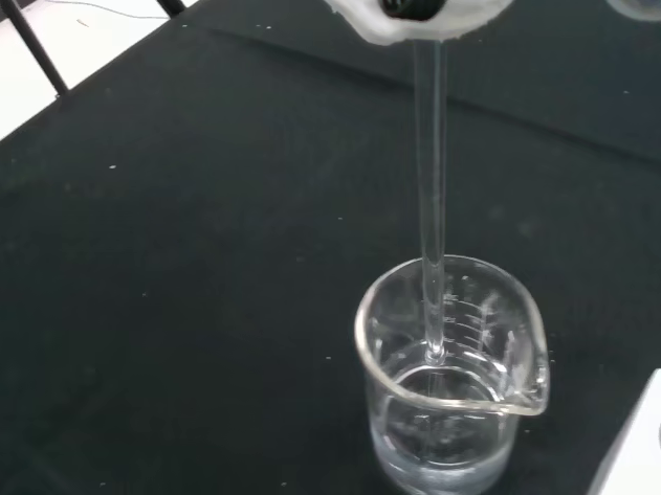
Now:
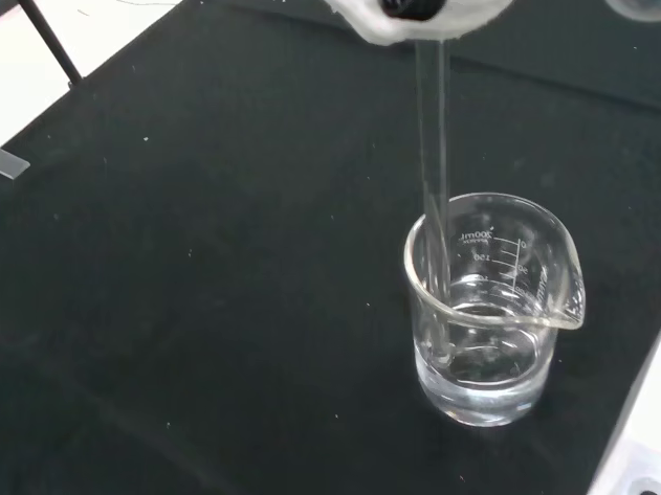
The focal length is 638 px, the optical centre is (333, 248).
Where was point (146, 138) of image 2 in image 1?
[114, 165]
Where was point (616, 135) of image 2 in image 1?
[600, 186]
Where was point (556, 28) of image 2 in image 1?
[544, 69]
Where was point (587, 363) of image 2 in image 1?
[556, 436]
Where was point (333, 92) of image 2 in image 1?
[311, 125]
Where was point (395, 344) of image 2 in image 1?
[354, 404]
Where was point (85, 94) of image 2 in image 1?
[55, 115]
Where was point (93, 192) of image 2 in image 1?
[52, 220]
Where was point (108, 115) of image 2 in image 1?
[76, 139]
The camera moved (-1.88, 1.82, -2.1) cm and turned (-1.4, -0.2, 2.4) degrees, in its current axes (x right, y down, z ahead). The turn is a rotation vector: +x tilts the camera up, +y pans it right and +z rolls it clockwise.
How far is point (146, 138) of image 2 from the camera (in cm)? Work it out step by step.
In image 1: (114, 165)
Lens distortion: small
With the camera's turn undone = (114, 165) rotated by (1.4, 0.2, -2.4) degrees = (112, 158)
Shift in x = 112 - 146 = -34 px
Pixels from centre = 112 - 333 = -221 px
Depth = (focal length × move right - pixels from centre × move ahead) / shift = (638 × (-1.88) - (-221) × (-2.1)) / (-34) = (-1199.44 - 464.1) / (-34) = -1663.54 / (-34) = 48.9 cm
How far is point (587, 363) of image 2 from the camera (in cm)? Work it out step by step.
In image 1: (556, 436)
Lens distortion: small
With the camera's turn undone = (556, 436) rotated by (1.4, 0.2, -2.4) degrees = (564, 410)
Shift in y = 410 - 363 = 47 px
Pixels from centre = 410 - 248 = 162 px
Depth = (focal length × move down - pixels from centre × move ahead) / shift = (638 × 1.82 - 162 × (-2.1)) / 47 = (1161.16 - (-340.2)) / 47 = 1501.36 / 47 = 31.9 cm
